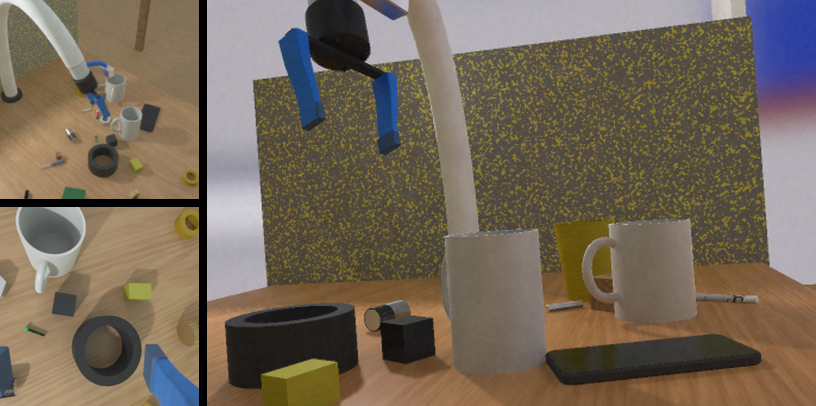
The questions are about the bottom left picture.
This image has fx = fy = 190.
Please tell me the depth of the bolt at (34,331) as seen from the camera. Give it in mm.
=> 298 mm
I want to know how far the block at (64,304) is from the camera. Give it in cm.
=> 28.4 cm
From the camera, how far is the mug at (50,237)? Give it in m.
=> 0.316 m
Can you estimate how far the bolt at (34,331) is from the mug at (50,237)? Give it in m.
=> 0.158 m
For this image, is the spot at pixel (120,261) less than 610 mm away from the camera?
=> yes
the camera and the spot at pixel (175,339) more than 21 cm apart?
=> yes
